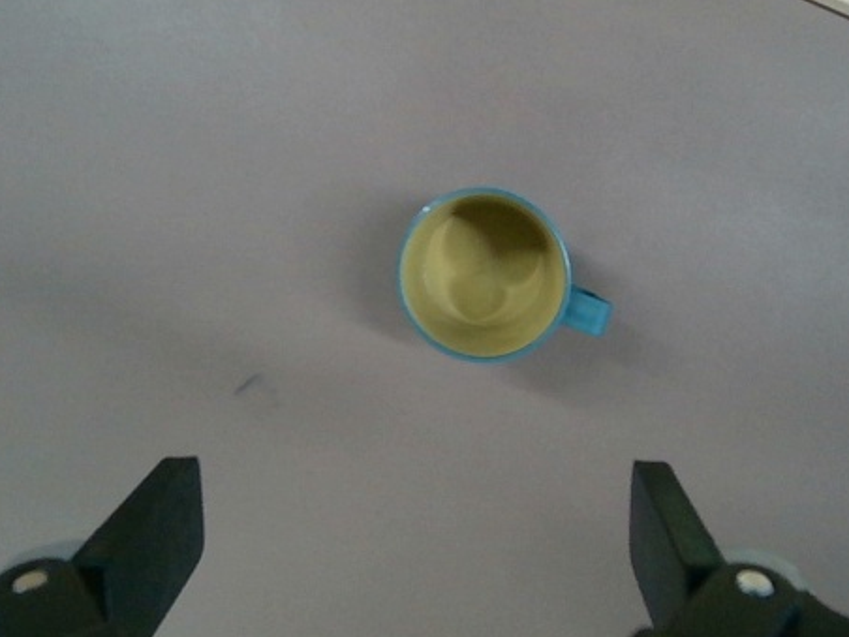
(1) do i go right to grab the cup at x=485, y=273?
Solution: Yes.
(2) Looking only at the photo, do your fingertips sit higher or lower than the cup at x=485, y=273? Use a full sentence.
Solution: In the photo, the fingertips appear lower than the cup at x=485, y=273.
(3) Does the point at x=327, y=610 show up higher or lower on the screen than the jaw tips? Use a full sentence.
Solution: In the image, the point at x=327, y=610 appears lower than the jaw tips.
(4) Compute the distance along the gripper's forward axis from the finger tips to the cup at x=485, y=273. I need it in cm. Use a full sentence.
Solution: The gripper's remaining advance to be level with the cup at x=485, y=273 is 25.8 cm.
